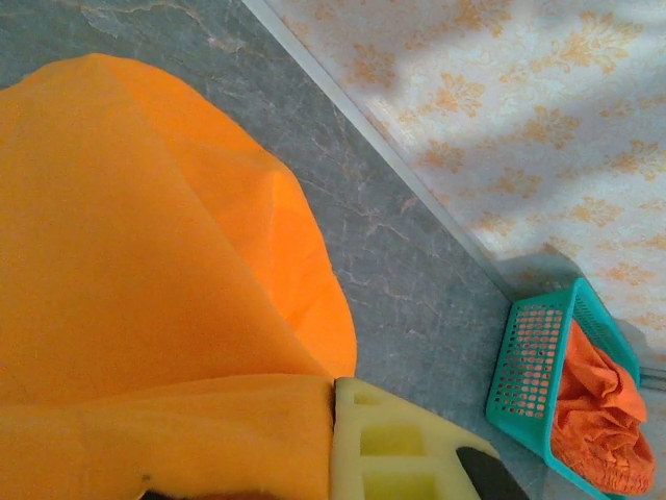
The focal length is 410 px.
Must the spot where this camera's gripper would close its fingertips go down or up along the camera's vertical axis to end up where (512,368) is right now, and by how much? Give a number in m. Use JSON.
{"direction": "down", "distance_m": 0.136}

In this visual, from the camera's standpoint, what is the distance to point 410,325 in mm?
501

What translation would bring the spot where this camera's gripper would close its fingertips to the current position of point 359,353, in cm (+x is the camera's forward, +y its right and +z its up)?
(35.0, 3.3, -7.6)

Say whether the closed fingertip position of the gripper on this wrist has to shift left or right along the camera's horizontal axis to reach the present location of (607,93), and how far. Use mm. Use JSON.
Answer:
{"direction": "right", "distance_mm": 243}

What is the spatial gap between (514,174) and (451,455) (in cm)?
47.9

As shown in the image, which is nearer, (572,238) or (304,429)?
(304,429)

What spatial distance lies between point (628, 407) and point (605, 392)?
3.8 centimetres

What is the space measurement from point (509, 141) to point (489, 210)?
134mm

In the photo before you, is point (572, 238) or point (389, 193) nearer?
point (389, 193)

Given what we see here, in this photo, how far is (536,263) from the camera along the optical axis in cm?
61.6

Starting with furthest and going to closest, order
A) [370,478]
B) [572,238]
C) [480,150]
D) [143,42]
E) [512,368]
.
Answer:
[512,368] → [572,238] → [480,150] → [143,42] → [370,478]

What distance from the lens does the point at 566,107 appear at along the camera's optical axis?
0.38m

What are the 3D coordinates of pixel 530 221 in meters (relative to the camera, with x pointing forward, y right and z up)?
(0.541, 0.269, 0.039)

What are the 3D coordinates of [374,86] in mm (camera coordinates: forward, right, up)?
(448, 51, 180)

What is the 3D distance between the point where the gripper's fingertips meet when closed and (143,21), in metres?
0.34

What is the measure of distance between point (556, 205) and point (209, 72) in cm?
41.9

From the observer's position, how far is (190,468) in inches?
2.35

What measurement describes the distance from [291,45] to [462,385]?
481 millimetres

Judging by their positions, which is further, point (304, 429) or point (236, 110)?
point (236, 110)

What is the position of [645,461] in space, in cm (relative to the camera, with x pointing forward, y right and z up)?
(64.4, 50.3, -33.4)

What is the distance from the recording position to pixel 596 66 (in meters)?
0.34

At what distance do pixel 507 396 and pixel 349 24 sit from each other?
0.52 m

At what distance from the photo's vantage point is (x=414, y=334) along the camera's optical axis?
19.94 inches

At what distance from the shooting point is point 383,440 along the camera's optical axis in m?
0.07

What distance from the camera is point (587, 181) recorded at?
446 mm

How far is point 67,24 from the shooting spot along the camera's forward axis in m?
0.28

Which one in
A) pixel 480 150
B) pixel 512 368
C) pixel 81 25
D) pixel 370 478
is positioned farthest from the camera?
pixel 512 368
